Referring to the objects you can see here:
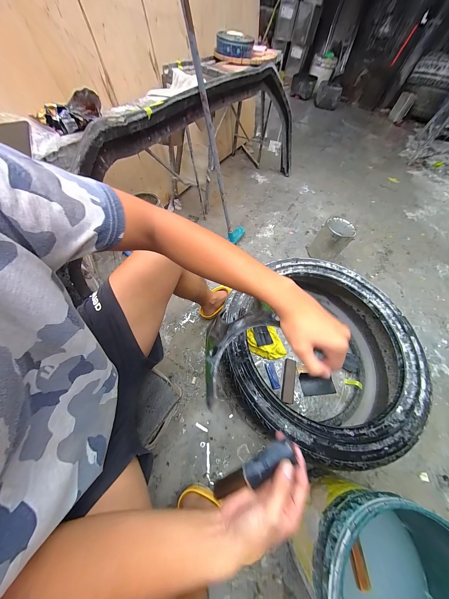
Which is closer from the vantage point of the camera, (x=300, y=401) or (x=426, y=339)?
(x=300, y=401)

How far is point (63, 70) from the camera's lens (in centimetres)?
60.7

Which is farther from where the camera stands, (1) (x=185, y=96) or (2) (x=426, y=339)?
(2) (x=426, y=339)

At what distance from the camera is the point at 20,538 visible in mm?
181

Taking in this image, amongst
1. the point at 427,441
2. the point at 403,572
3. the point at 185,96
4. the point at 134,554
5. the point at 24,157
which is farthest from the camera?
the point at 427,441

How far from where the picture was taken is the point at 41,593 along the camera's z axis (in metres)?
0.188

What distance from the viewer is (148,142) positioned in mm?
616

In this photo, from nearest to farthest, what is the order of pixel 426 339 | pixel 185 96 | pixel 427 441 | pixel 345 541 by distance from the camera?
pixel 345 541 < pixel 185 96 < pixel 427 441 < pixel 426 339

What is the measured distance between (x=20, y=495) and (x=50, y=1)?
44.07 inches

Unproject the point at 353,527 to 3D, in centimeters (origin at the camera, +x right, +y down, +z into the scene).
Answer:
(24.0, 42.4, 35.1)

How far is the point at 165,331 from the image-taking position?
32.23 inches

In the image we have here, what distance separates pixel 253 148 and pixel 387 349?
1.893 meters

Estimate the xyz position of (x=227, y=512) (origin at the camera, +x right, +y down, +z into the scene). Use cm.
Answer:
(0.4, 28.2, 24.9)

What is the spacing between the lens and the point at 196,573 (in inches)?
8.36

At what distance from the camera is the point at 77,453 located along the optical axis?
0.884 ft

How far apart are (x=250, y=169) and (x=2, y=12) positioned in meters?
1.420

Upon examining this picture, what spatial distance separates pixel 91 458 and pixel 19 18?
108.2 centimetres

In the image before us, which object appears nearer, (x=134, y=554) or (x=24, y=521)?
(x=24, y=521)

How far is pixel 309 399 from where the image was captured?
0.740m

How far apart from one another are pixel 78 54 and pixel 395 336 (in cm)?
140.4

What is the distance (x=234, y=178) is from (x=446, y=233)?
162.9 cm

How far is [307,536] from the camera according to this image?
442 mm

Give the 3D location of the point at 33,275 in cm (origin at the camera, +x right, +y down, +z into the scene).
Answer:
(-18.4, -2.3, 18.2)
